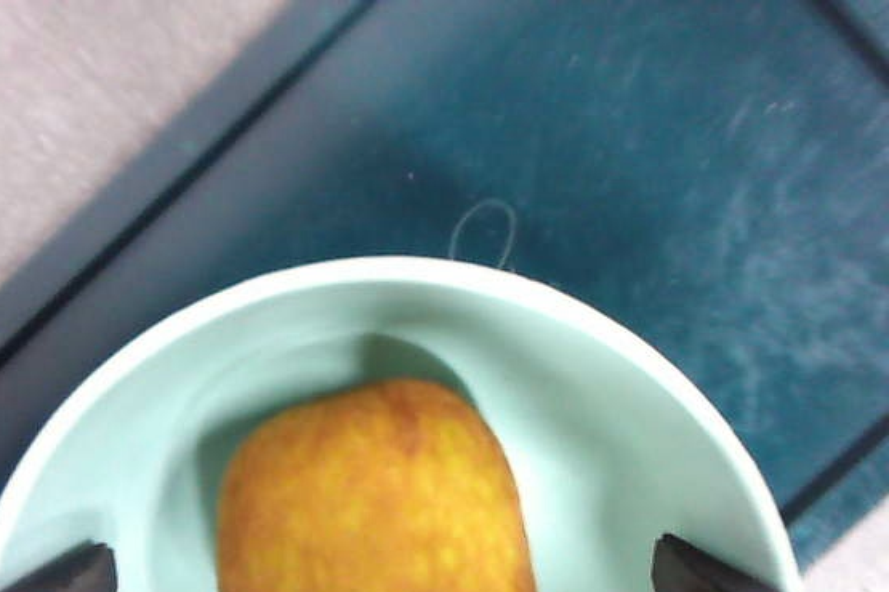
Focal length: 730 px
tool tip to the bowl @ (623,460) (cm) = 4.7
